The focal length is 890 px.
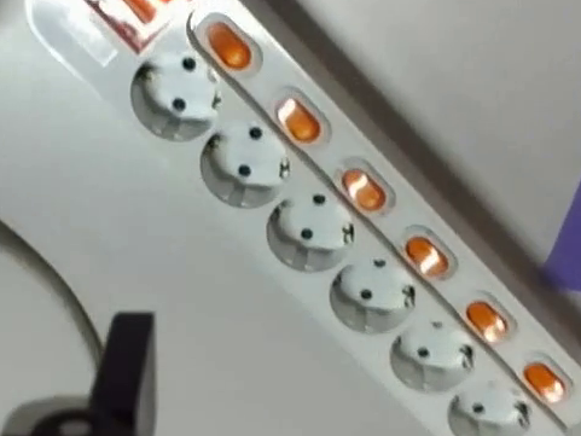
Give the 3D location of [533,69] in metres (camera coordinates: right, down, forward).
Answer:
(0.105, -0.065, 0.397)

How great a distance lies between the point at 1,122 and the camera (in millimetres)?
430

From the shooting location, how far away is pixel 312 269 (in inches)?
16.02

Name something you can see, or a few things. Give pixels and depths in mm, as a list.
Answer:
- wrong switch (365,191): 387 mm

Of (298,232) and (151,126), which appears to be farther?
(298,232)

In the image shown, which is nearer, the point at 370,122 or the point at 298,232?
the point at 370,122

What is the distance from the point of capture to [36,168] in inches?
17.29

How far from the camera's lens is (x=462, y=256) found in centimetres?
39.8

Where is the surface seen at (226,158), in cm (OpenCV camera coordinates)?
(-2.9, -2.6, 39.7)

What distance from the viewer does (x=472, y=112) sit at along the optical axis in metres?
0.408

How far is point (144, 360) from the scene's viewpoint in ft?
0.439

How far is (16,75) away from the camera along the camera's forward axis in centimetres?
41.8

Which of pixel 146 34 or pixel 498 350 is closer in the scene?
pixel 146 34

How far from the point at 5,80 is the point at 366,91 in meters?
0.172

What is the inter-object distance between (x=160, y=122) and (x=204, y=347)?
0.145 meters

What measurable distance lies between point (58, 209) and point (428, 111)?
0.625 feet

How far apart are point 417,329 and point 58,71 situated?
0.209m

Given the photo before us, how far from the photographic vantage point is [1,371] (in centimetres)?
49.9
